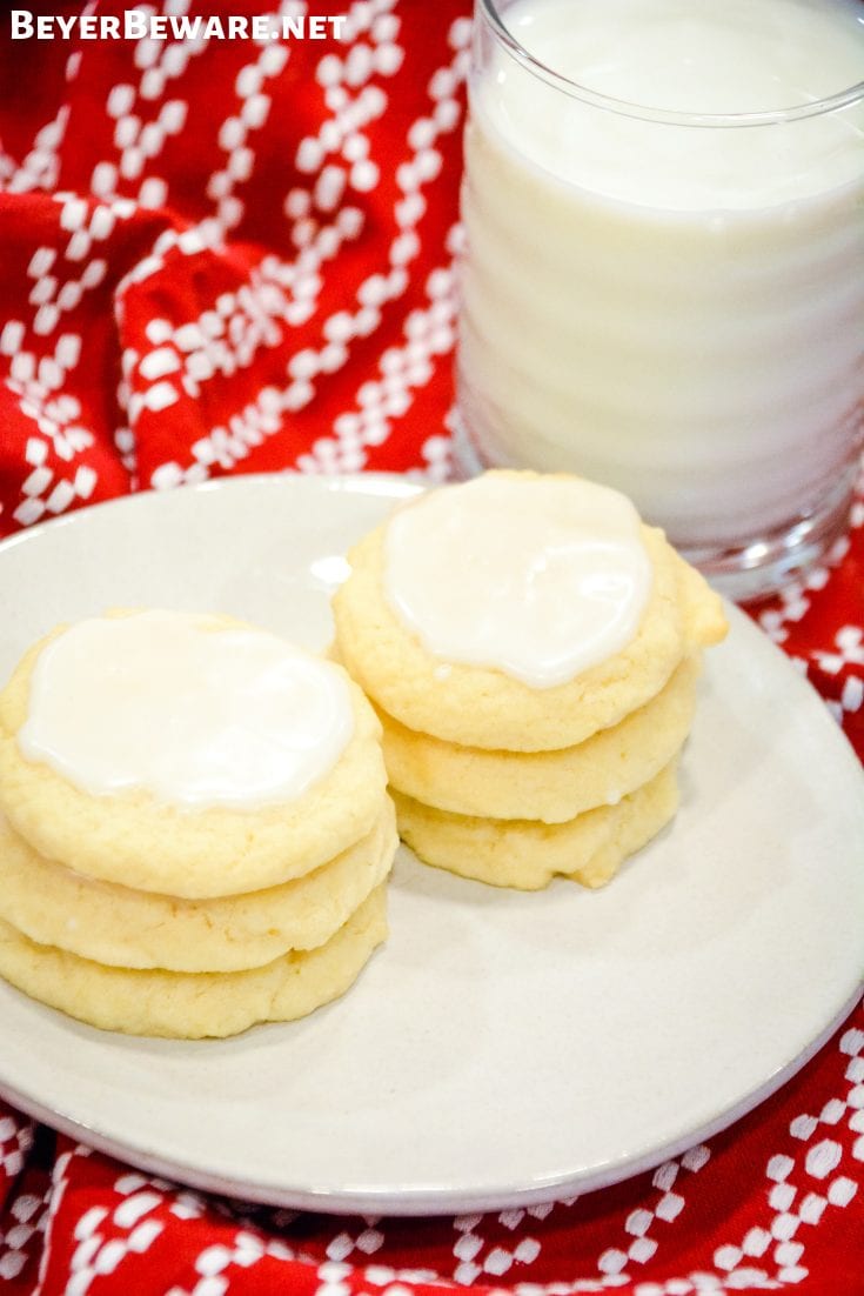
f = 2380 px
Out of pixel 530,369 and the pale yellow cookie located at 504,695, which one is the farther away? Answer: That would be pixel 530,369.
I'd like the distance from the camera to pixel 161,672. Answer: Roughly 38.5 cm.
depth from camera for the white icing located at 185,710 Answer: About 37.9 cm.
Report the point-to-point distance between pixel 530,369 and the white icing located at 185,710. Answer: Close to 11.8 cm.
